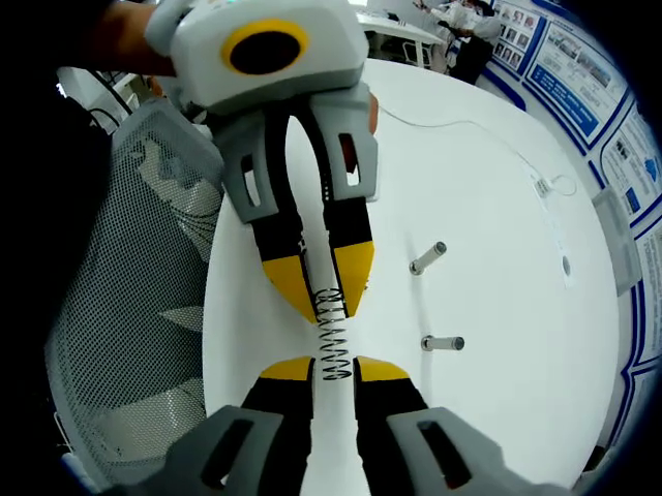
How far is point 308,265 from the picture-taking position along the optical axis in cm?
22.1

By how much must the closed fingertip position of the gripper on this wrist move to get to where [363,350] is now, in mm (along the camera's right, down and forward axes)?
(23, 29, 67)

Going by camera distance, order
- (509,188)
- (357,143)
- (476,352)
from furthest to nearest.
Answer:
(509,188)
(476,352)
(357,143)

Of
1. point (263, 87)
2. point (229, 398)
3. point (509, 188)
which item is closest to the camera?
point (263, 87)

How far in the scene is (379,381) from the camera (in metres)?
0.077

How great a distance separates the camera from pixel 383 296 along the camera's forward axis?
0.212 metres

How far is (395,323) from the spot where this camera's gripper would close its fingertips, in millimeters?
96

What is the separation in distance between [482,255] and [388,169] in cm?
17.0

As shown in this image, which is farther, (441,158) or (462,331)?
(441,158)

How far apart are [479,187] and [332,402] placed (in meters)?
0.354

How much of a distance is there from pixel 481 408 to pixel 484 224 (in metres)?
0.244

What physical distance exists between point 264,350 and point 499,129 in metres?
0.669

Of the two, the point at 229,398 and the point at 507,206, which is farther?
the point at 507,206

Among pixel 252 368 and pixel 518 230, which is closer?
pixel 252 368

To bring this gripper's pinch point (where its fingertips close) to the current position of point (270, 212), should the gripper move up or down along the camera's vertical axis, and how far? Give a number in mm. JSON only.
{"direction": "up", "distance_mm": 83}

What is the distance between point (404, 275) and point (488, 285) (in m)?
0.118

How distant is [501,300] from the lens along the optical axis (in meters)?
0.215

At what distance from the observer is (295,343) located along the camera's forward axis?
19.1 cm

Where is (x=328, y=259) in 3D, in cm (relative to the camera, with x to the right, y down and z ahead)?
(-0.7, 0.5, 22.4)

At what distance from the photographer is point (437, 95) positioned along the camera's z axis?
39.3 centimetres

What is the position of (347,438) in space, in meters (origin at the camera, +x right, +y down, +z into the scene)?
(0.012, 0.179, 0.157)

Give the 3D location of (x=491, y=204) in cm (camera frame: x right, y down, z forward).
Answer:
(24.3, -8.0, 26.9)

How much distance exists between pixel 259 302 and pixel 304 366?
12.8cm

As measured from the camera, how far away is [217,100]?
0.064 metres

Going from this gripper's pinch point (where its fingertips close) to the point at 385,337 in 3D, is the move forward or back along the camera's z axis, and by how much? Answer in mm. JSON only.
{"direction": "forward", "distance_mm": 72}

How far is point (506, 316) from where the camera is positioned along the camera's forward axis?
207mm

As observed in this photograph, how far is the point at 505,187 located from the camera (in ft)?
0.945
